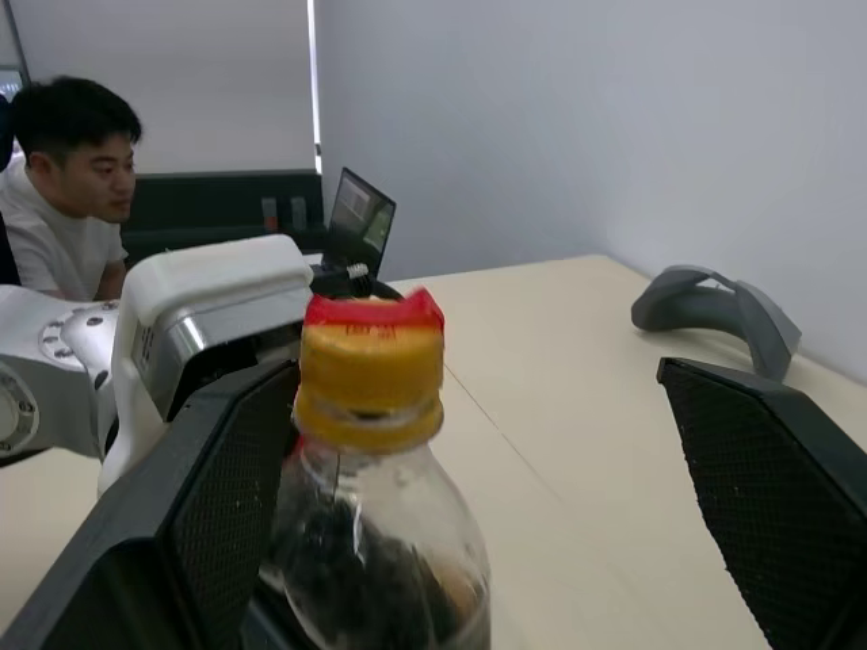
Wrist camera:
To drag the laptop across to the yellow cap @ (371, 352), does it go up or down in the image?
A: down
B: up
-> A
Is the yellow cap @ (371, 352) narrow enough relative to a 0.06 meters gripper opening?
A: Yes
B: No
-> A
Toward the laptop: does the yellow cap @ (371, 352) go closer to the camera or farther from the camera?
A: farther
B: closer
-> A
